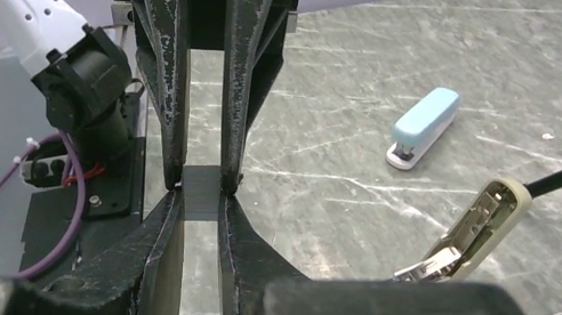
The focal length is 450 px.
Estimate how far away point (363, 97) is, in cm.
55.0
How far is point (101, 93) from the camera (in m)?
0.435
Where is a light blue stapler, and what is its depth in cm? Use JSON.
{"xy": [428, 119], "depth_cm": 44.4}
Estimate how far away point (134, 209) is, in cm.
47.1
